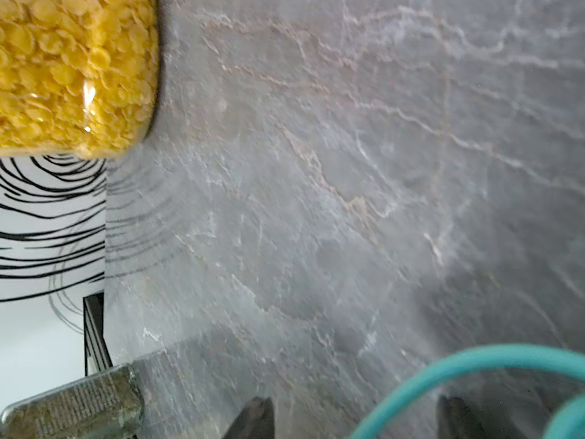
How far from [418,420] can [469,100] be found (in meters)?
0.078

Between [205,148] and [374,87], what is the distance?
111 mm

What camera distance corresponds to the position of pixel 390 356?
0.378 feet

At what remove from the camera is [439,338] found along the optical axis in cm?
9.9

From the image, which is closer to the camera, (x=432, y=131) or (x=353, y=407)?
(x=432, y=131)

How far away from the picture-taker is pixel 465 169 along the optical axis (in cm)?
8.5

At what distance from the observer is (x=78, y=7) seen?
0.197 metres

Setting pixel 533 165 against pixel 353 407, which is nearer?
pixel 533 165

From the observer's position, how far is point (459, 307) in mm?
93

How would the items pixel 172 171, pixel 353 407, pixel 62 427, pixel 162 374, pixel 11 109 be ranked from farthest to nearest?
pixel 62 427, pixel 162 374, pixel 172 171, pixel 11 109, pixel 353 407

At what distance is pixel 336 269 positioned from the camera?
129 millimetres

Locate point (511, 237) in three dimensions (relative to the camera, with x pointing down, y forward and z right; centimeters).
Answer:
(0.3, 7.9, 4.5)

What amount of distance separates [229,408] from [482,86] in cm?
19.1

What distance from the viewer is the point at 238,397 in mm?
207

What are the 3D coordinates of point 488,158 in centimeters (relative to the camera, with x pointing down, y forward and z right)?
(-1.2, 8.0, 4.1)

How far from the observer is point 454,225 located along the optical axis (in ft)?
0.295

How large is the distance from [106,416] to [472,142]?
0.350 meters

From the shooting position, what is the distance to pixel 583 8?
6.1 cm

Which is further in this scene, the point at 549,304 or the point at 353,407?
the point at 353,407

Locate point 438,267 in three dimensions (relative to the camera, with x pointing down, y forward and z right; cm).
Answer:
(1.1, 9.6, 3.5)

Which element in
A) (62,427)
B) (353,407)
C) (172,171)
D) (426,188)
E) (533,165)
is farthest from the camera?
(62,427)
